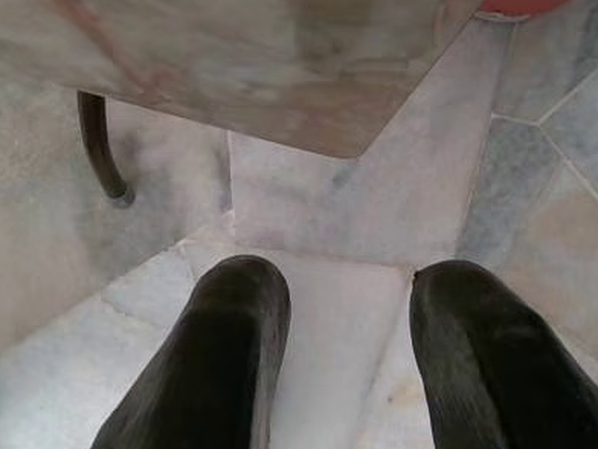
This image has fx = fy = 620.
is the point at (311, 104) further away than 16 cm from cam Yes
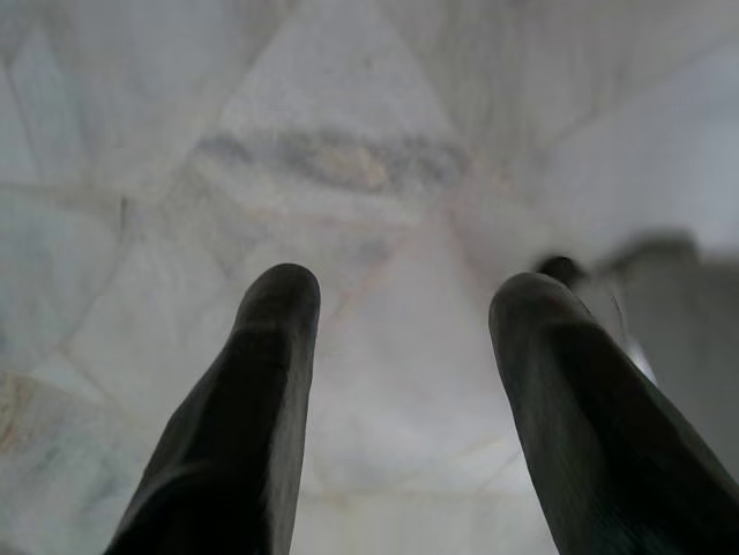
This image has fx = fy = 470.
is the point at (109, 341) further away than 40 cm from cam Yes
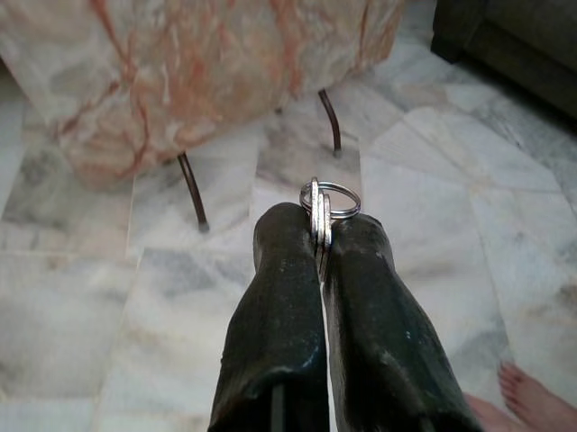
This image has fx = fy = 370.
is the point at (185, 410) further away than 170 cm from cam No
